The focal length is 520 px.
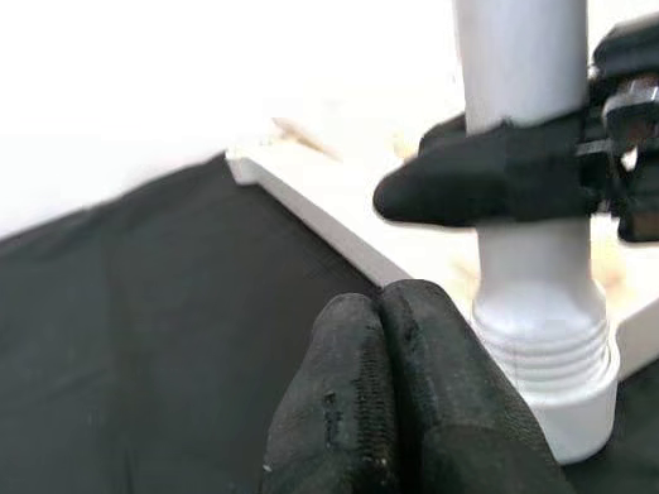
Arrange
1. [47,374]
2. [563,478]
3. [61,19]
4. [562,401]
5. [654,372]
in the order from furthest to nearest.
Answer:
[61,19], [47,374], [654,372], [562,401], [563,478]

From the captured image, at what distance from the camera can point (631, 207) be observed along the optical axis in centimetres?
12.6

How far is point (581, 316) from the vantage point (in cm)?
16.8

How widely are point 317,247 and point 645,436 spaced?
259 mm

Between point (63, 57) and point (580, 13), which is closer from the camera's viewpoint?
point (580, 13)

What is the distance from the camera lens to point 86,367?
351 mm

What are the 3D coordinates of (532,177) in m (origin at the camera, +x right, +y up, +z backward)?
(0.052, 0.018, -0.130)

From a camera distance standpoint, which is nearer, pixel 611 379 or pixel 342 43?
pixel 611 379

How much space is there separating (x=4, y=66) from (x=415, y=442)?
690 millimetres

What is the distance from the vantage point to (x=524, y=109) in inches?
5.22

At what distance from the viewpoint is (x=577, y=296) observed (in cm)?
16.6

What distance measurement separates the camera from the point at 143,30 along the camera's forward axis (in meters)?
0.629

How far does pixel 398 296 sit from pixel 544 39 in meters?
0.082

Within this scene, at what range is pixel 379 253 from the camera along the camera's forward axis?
0.323m

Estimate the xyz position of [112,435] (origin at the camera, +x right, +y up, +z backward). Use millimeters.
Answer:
(-121, -105, -286)

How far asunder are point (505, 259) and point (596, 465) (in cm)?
9.7

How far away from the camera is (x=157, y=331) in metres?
0.365

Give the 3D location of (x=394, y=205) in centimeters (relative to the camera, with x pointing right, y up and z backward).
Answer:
(2.0, 1.3, -16.0)

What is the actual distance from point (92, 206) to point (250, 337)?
454 millimetres

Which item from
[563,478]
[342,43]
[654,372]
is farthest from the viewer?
[342,43]

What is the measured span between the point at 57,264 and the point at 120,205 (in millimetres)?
119

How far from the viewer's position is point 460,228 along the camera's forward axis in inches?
6.03

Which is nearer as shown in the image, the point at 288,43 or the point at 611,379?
the point at 611,379
